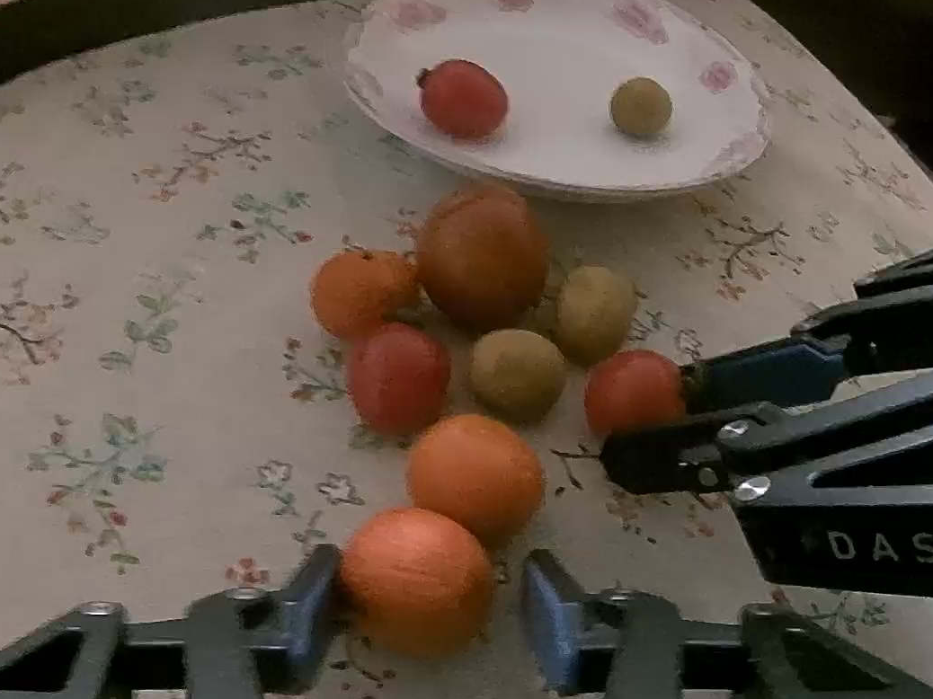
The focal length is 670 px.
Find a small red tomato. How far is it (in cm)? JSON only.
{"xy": [397, 367], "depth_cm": 18.0}
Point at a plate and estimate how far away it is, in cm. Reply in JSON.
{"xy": [563, 39], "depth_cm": 29.8}
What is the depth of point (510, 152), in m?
0.253
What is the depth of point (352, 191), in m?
0.247
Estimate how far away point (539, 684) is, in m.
0.158
